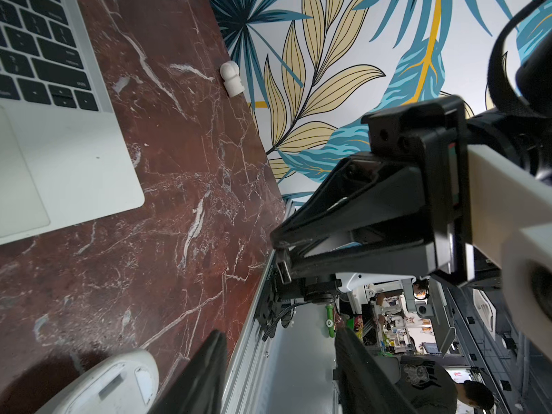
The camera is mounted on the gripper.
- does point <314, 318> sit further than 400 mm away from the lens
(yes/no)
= yes
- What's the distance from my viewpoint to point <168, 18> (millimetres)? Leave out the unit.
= 375
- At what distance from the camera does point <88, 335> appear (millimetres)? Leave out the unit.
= 195
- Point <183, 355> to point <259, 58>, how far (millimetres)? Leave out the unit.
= 626
